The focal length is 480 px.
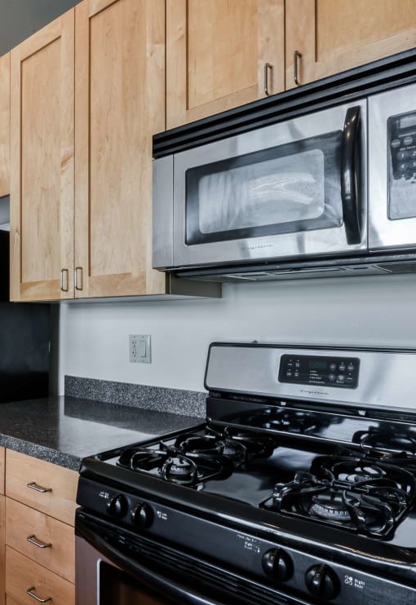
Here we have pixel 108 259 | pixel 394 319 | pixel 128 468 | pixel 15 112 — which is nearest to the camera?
pixel 128 468

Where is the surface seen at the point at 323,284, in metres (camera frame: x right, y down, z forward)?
(0.35, -0.05, 1.43)

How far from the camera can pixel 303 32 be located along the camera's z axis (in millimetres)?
1132

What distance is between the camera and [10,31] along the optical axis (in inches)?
98.0

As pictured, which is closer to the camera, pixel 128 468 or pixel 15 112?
pixel 128 468

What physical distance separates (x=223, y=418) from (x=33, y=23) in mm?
2334

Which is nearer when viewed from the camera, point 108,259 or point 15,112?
point 108,259

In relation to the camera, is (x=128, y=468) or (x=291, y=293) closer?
(x=128, y=468)

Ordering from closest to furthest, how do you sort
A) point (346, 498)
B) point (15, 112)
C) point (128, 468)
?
point (346, 498)
point (128, 468)
point (15, 112)

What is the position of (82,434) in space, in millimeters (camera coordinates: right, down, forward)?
(-382, 404, 1463)

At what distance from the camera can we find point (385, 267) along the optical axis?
1.13 m

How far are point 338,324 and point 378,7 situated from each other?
0.80 metres

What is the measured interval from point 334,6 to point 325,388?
94 cm

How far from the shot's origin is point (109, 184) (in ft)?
5.29

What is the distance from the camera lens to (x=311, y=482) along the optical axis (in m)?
0.97

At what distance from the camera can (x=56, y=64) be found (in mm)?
1822

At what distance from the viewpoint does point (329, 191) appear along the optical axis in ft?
3.56

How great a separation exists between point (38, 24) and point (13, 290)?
1.55 m

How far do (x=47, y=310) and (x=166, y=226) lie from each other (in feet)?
3.58

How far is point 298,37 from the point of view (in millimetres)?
1141

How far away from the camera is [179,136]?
4.54 feet

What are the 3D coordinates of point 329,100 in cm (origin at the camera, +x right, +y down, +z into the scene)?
(28, -46, 109)

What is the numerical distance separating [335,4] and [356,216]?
50 cm
